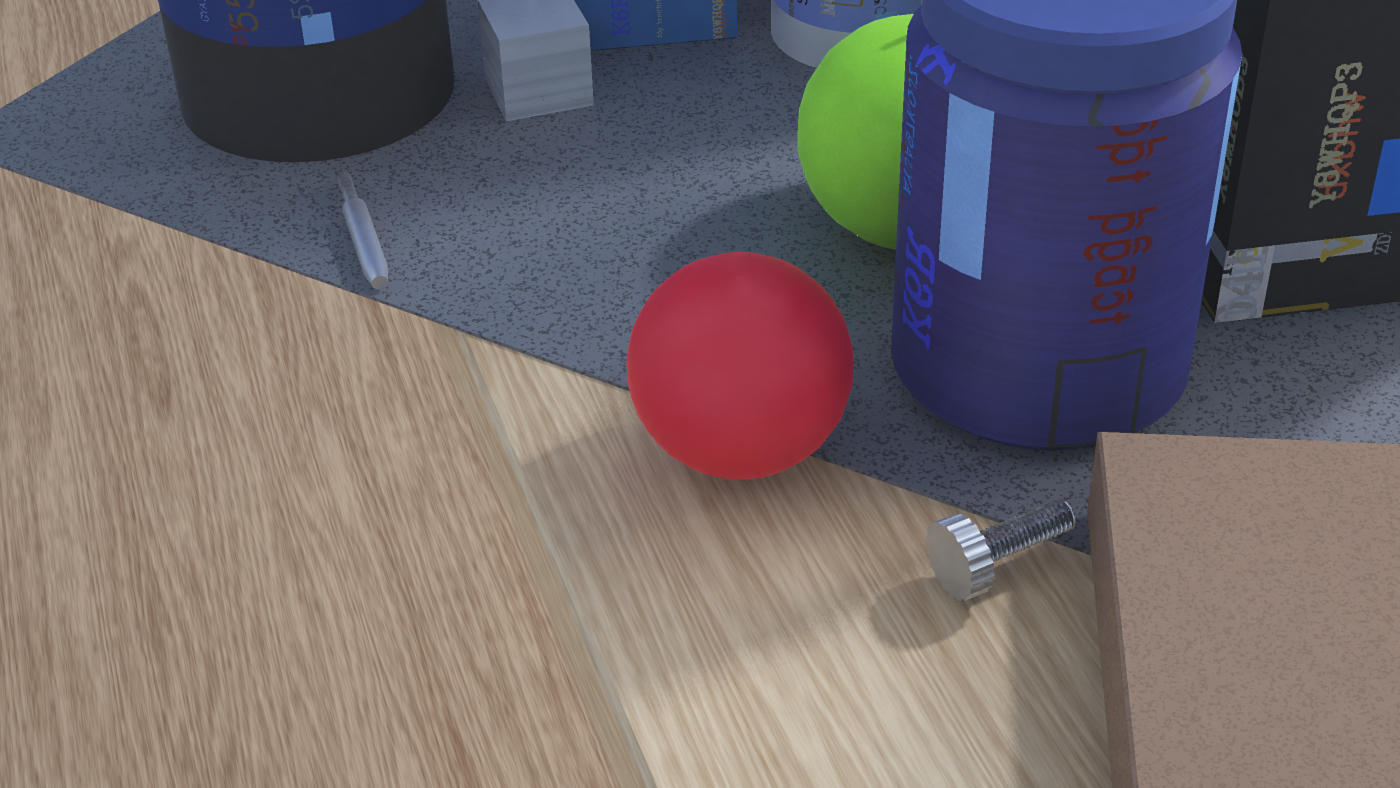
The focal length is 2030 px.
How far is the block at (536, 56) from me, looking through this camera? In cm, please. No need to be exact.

About 63 cm.

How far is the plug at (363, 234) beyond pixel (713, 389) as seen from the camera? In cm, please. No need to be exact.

11 cm behind.

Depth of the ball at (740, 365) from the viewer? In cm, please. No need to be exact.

47 cm from the camera.

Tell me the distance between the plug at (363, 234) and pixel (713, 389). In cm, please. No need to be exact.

About 16 cm.

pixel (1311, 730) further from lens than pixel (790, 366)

no

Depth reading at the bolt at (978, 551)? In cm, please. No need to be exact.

The camera is 46 cm from the bolt at (978, 551).

